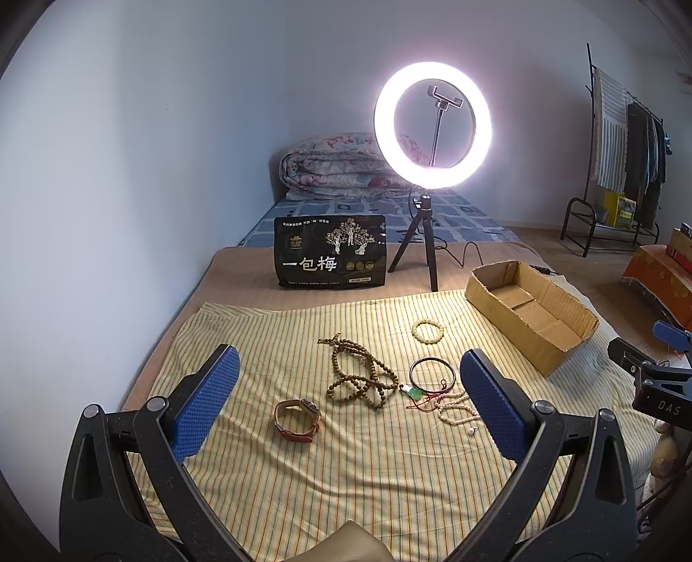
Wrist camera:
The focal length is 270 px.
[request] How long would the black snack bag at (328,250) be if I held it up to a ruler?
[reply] Around 233 millimeters.
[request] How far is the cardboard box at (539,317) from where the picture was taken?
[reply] Around 439 millimeters.
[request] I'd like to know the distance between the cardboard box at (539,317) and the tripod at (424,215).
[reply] Around 329 millimeters.
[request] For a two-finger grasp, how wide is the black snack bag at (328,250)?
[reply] Around 153 millimeters.
